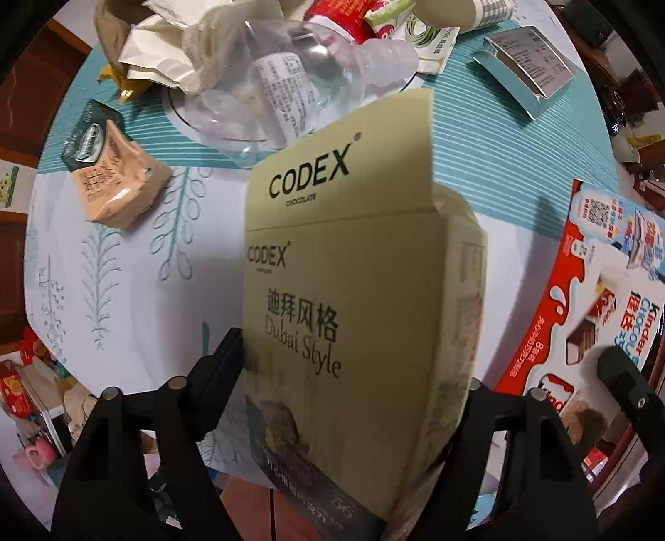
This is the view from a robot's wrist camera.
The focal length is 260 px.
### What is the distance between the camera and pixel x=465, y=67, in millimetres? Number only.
119

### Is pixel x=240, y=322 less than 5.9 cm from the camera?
no

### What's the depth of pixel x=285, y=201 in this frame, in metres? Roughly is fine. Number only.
0.09

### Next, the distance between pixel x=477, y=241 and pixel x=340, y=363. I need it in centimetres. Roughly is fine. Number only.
5

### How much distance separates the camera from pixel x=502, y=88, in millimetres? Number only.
118

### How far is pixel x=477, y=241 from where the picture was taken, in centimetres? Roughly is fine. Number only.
5

